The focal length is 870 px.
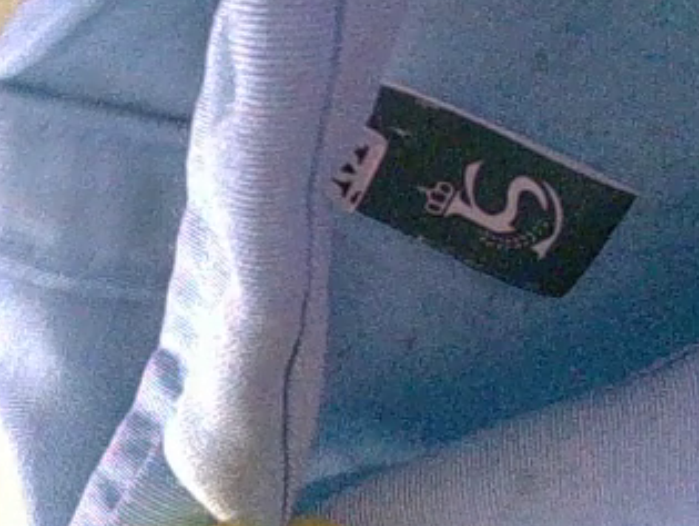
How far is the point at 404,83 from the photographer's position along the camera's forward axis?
0.140 meters

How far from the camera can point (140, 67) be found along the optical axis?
0.142 meters

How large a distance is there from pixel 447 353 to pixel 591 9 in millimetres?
62

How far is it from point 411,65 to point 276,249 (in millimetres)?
62

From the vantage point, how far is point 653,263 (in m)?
0.150

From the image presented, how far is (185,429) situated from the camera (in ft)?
0.295

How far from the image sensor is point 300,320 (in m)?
0.090

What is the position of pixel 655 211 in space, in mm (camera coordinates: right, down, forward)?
(49, -8, 146)

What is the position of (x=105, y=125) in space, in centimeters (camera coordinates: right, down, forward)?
(-4.2, -2.4, 14.6)

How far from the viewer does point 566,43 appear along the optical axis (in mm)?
138

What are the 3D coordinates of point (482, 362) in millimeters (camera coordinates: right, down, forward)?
(23, 18, 158)

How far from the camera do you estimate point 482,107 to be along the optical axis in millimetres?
141

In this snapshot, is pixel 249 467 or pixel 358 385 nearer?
pixel 249 467

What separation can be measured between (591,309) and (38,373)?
0.098 metres

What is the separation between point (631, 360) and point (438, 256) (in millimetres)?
39

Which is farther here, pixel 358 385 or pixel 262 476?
pixel 358 385

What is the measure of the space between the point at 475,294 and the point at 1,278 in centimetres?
8.5

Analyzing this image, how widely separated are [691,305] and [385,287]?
0.170ft

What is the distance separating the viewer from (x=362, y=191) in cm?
14.9

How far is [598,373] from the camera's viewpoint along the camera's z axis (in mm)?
159
